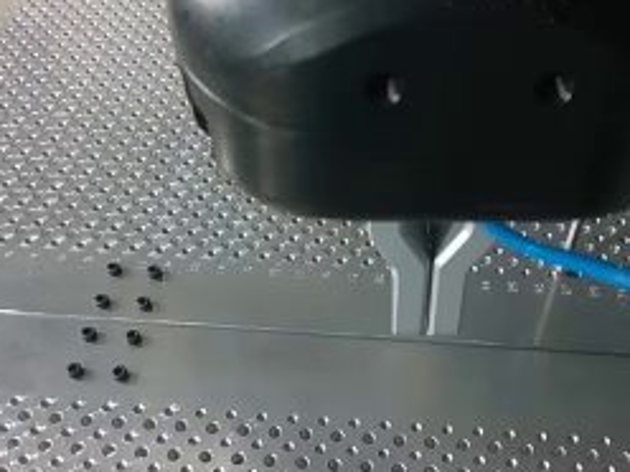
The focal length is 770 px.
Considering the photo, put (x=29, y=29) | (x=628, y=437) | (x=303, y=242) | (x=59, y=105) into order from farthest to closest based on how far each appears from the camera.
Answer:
1. (x=29, y=29)
2. (x=59, y=105)
3. (x=303, y=242)
4. (x=628, y=437)

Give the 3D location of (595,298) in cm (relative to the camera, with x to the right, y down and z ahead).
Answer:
(20.6, 4.6, 55.4)

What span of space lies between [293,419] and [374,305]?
0.108 meters

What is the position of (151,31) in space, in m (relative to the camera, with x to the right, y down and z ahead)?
(-0.165, -0.206, 0.811)

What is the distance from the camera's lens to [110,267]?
587 mm

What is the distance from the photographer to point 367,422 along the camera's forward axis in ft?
1.607

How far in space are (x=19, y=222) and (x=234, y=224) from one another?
0.551 feet

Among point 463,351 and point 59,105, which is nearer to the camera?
point 463,351

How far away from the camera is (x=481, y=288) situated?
56.4 centimetres

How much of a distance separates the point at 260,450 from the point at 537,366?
0.195 m

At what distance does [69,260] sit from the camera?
23.50 inches

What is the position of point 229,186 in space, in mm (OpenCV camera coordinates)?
(-70, -41, 648)

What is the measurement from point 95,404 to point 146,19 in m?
0.462

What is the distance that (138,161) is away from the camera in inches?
26.50

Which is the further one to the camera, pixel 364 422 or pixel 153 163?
pixel 153 163

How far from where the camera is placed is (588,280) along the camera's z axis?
1.855 feet

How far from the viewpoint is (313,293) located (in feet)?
1.860

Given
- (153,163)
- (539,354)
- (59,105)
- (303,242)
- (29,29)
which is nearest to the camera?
(539,354)

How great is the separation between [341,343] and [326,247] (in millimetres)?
93

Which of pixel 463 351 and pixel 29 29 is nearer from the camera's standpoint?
pixel 463 351

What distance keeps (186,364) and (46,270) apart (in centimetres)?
14.2

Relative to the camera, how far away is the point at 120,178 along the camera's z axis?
65.8 cm

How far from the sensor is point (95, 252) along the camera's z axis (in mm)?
602
